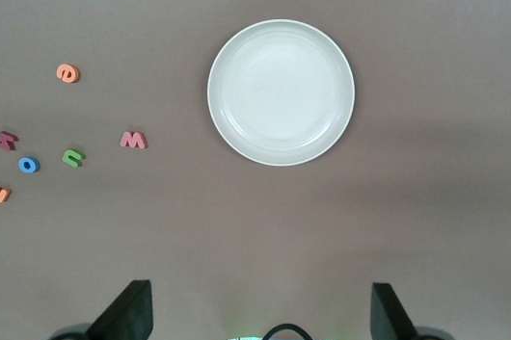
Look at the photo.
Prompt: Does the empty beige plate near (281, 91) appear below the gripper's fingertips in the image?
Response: no

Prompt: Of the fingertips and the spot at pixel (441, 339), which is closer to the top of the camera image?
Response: the fingertips

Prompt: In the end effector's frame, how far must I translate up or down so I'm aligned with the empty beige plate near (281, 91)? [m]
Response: 0.106 up

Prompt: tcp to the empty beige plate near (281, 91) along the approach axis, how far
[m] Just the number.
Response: 0.373

